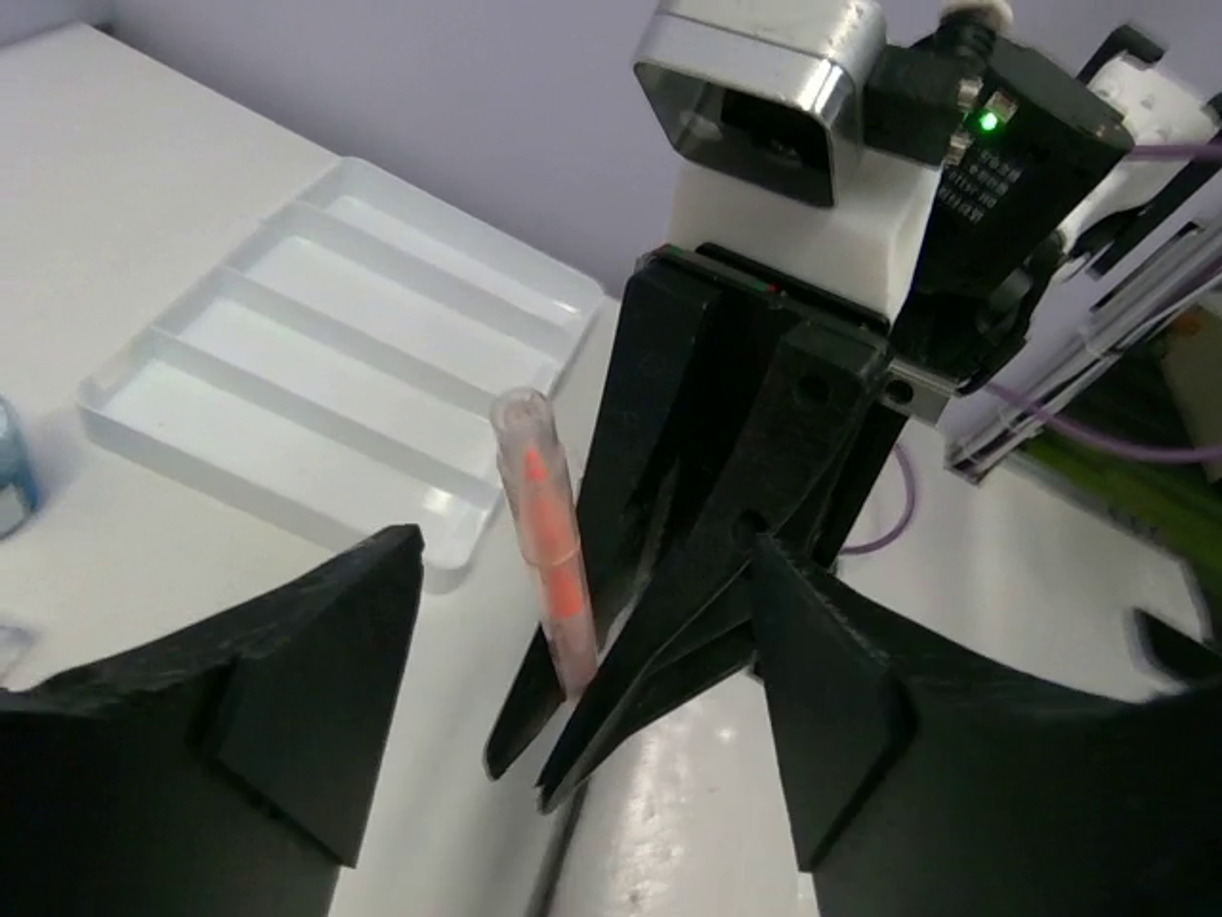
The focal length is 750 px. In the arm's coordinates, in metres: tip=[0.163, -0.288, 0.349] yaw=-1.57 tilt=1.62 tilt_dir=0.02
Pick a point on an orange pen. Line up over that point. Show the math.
Orange pen: pixel (531, 463)
Where the gripper would land: (532, 635)
Gap right in the picture ≈ -0.020 m
Gap up in the picture ≈ -0.019 m, after correcting for the viewing angle (in raw pixels, the point is above the landing spot)
Picture right, in the arm's axes = (cos(yaw), sin(yaw)) = (cos(-1.57), sin(-1.57)) = (0.001, -1.000)
Picture up, in the arm's axes = (-sin(yaw), cos(yaw)) = (1.000, 0.001)
Move = gap right × picture right + gap up × picture up = -0.020 × (0.001, -1.000) + (-0.019) × (1.000, 0.001) = (-0.019, 0.020) m
Target = tip + move = (0.163, -0.288) + (-0.019, 0.020) = (0.144, -0.268) m
Distance to move = √((-0.019)² + 0.020²) = 0.028 m
Lined up to begin with (within 0.02 m)? 0.028 ≥ 0.02, so no
